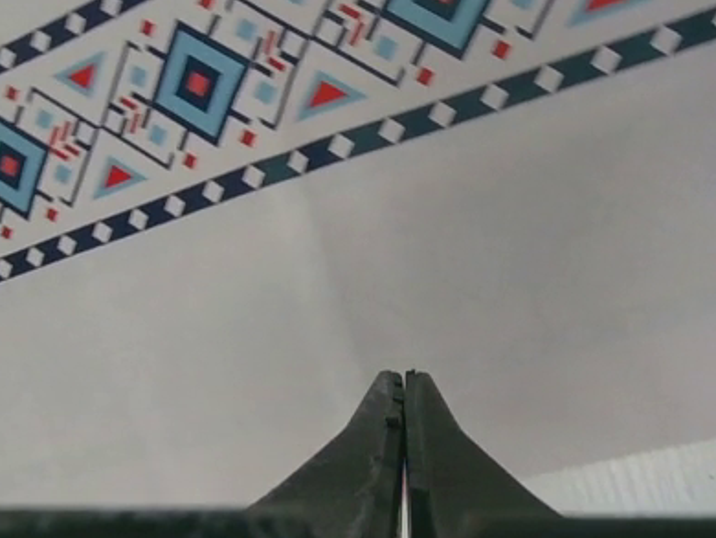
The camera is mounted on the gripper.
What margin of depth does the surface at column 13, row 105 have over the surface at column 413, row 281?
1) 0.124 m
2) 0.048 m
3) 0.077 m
2
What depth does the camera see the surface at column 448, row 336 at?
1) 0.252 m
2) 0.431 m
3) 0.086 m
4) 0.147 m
1
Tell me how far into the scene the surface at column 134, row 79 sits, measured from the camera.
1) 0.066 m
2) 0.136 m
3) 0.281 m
3
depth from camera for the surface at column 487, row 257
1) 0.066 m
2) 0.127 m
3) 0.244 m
3
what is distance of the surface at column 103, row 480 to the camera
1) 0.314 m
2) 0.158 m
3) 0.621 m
1
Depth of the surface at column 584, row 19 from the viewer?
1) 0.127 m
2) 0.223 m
2
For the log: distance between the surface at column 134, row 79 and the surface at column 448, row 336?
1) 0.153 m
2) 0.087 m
1
